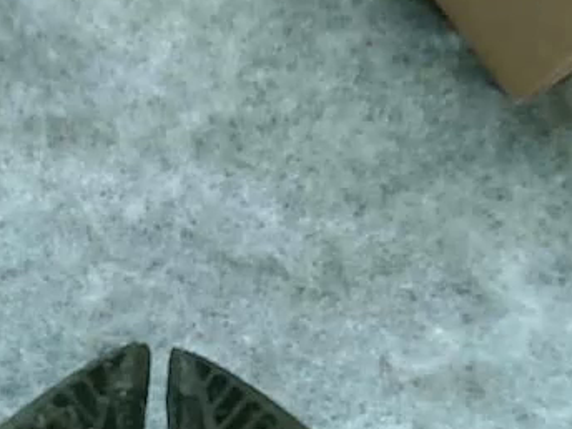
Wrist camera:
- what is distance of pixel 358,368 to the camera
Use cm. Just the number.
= 14
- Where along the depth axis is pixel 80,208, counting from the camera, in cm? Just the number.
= 14
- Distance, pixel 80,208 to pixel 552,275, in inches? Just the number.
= 3
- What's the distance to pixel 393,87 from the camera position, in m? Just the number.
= 0.15
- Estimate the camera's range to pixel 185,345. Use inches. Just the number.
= 5
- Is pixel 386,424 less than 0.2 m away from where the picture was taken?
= yes
